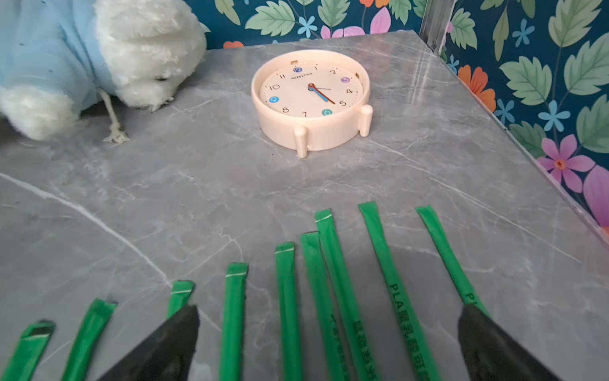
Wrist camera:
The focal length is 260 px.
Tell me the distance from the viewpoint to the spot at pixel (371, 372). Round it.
16 centimetres.
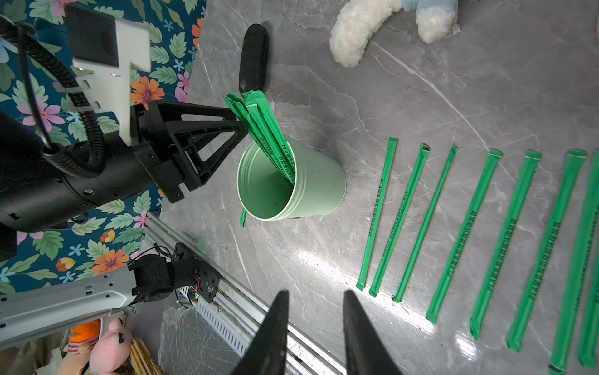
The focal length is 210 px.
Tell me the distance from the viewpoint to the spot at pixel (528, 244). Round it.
25 centimetres.
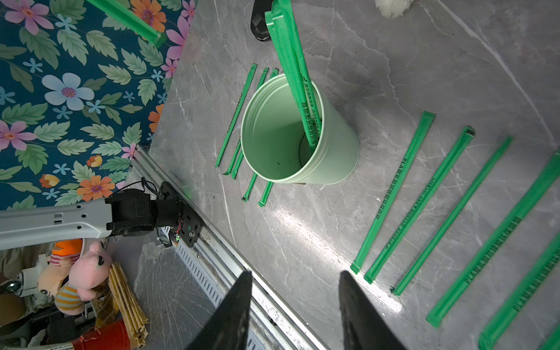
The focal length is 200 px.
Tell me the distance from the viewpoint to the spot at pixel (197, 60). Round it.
54 centimetres.
